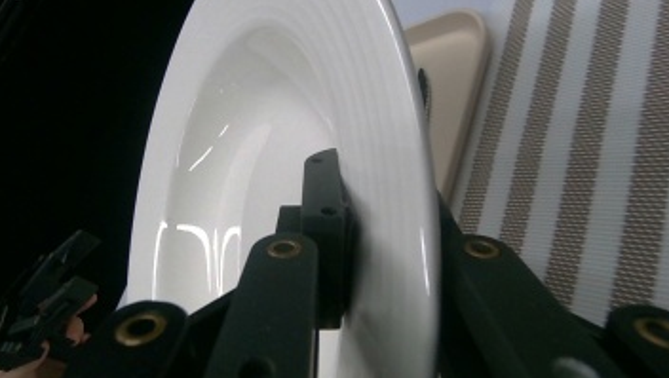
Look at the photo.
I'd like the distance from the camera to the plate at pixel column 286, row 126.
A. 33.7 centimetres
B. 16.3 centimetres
B. 16.3 centimetres
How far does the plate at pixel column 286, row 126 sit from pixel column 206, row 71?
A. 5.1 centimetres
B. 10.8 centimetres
A. 5.1 centimetres
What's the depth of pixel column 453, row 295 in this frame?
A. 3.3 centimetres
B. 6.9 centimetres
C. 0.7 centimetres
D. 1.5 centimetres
B. 6.9 centimetres
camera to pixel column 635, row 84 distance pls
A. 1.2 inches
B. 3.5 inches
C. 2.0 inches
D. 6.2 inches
D. 6.2 inches
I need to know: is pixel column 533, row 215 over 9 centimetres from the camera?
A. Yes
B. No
A. Yes
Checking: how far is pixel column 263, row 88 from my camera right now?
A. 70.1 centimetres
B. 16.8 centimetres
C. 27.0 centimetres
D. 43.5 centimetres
B. 16.8 centimetres
